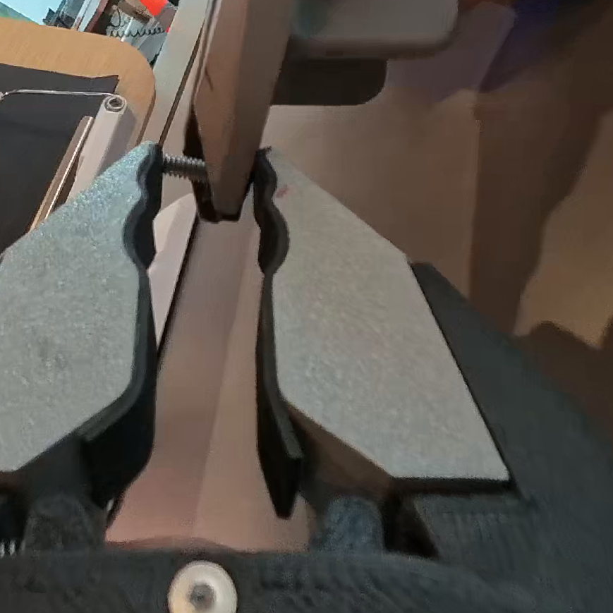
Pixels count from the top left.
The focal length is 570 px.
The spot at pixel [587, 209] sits 7 in from the camera.
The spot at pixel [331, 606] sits 2 in from the camera.
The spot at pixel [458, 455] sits 3 in from the camera.
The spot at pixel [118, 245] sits 4 in from the camera.
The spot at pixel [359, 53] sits 5 in from the camera.
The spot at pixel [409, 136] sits 9 in from the camera.
